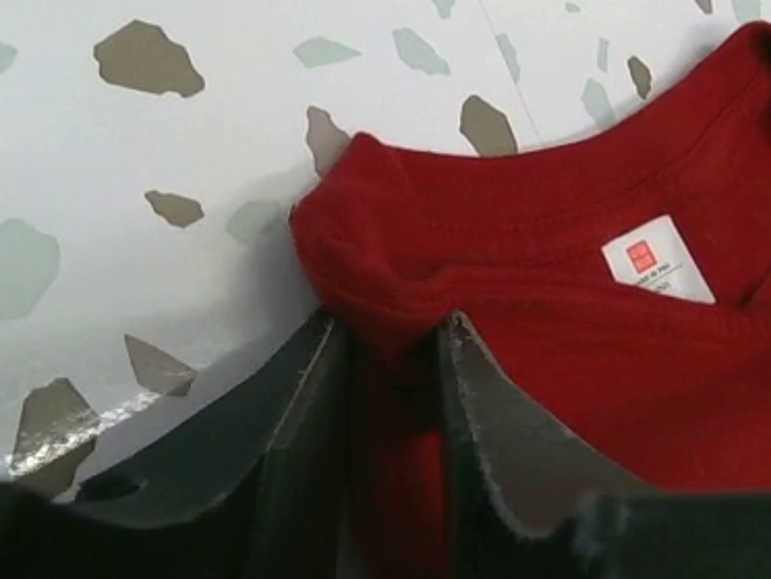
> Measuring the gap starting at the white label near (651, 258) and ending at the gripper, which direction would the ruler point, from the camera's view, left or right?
Left.
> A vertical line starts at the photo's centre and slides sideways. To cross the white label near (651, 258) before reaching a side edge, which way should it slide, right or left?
Right.
